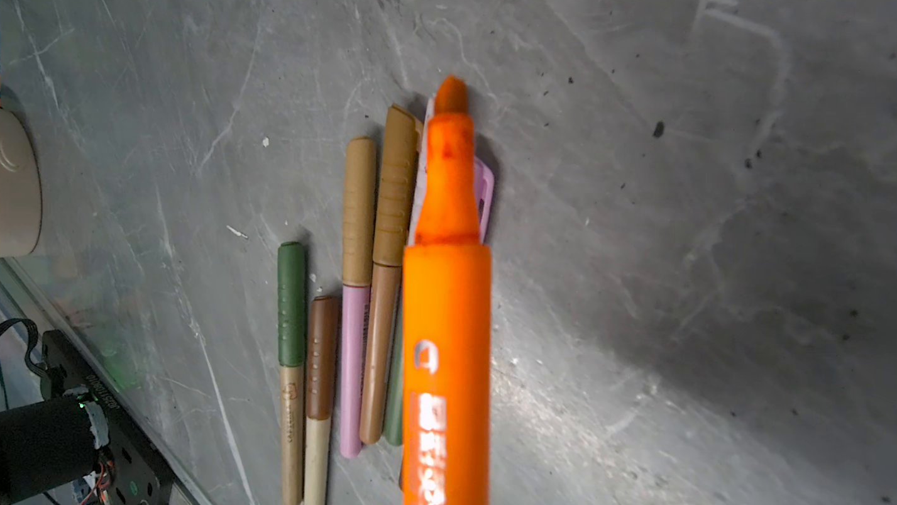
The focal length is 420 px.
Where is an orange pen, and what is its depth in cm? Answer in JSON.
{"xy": [447, 333], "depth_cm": 6.6}
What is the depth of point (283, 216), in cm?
21.7
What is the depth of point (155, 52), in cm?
25.5
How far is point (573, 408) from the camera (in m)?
0.153
